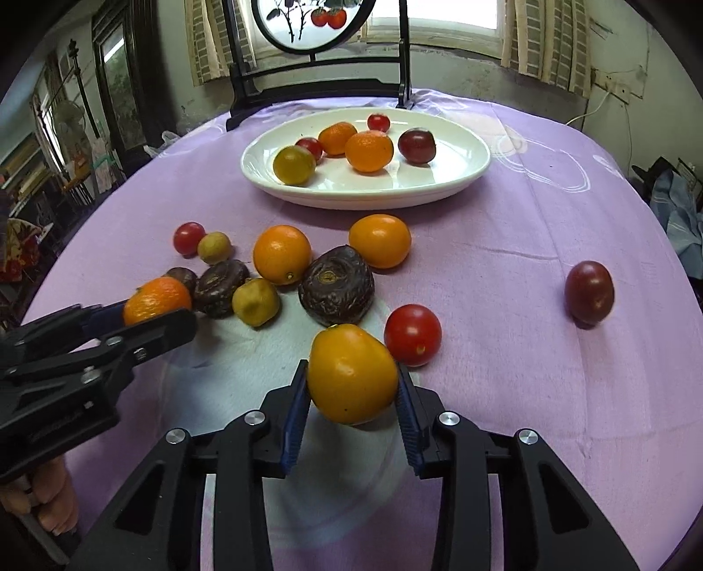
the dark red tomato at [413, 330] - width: 1 in
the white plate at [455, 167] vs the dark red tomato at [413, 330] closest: the dark red tomato
